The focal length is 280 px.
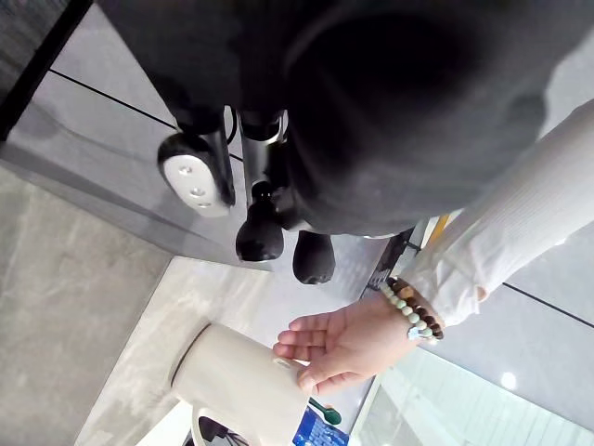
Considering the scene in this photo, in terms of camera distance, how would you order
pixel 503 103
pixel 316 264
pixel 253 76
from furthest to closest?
pixel 316 264
pixel 253 76
pixel 503 103

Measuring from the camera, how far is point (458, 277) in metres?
0.23

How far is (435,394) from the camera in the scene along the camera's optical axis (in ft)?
1.86

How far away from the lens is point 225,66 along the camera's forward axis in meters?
0.07

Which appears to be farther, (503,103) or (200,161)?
(200,161)

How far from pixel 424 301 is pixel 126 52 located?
731 mm

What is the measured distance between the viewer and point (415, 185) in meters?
0.06

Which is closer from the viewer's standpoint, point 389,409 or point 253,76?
point 253,76

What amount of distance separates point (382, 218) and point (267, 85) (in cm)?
4.6

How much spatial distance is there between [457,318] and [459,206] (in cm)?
20.0

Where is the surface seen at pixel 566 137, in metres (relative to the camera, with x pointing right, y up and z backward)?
(0.200, 0.073, -0.215)

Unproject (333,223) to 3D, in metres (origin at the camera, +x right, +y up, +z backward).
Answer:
(0.009, 0.003, -0.085)

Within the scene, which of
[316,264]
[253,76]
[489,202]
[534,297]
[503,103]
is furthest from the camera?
[534,297]

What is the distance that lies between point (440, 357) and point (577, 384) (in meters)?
0.28

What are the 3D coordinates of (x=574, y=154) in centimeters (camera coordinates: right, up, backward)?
(20.0, 5.9, -20.9)

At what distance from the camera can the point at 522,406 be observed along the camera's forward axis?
566mm

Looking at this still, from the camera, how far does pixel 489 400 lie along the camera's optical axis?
1.859 ft

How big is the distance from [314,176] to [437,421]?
2.230ft

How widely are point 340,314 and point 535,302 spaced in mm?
507

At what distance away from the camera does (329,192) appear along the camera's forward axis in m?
0.07

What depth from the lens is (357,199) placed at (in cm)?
7.0

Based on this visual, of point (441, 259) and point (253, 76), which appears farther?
point (441, 259)

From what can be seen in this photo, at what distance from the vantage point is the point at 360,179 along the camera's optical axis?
0.07 m
